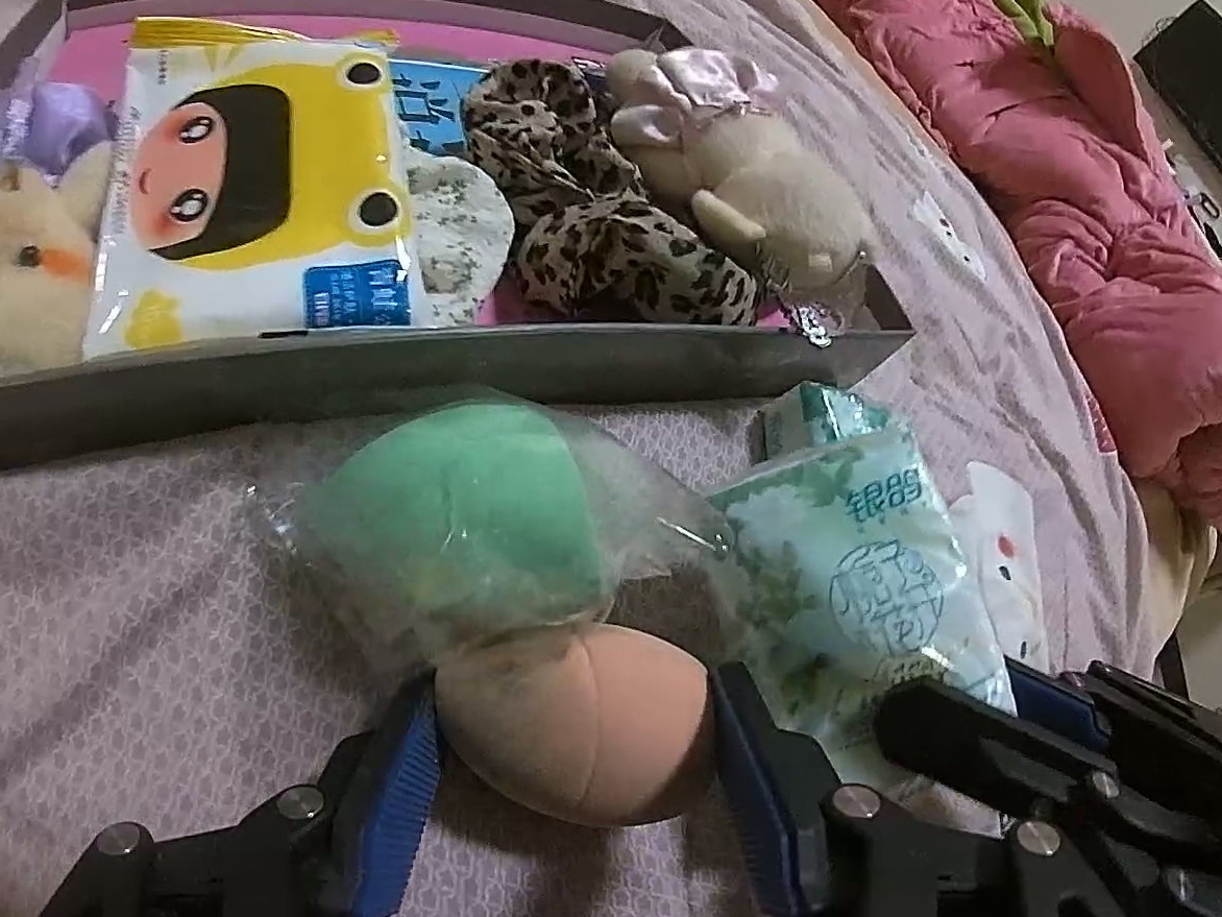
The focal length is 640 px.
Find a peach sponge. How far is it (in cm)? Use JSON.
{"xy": [579, 723], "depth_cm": 9.9}
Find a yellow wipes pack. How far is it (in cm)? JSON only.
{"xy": [255, 191], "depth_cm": 11.1}
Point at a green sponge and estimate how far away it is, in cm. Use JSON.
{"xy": [464, 514], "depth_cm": 9.7}
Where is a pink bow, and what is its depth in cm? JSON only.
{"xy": [718, 86], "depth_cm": 16.1}
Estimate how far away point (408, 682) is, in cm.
10.9
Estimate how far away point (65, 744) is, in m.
0.085
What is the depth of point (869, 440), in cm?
12.8
